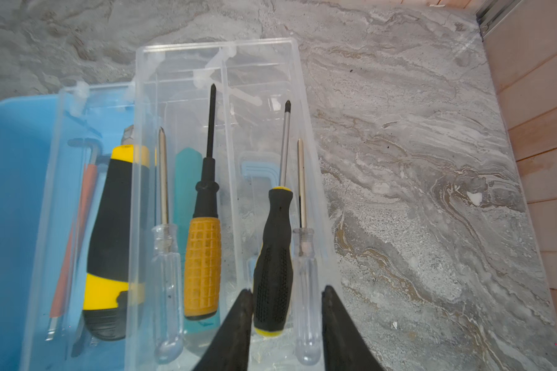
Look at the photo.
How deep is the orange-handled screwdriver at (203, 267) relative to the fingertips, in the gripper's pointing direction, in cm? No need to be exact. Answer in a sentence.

The forward offset of the orange-handled screwdriver at (203, 267) from the gripper's fingertips along the gripper's pointing direction is 3cm.

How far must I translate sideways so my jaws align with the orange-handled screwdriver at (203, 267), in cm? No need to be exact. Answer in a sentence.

The left-right offset of the orange-handled screwdriver at (203, 267) with respect to the end effector is 5cm to the left.

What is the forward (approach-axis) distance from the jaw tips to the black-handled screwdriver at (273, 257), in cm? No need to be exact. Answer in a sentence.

Moving straight along its axis, the tool tip reaches the level of the black-handled screwdriver at (273, 257) after 3cm.

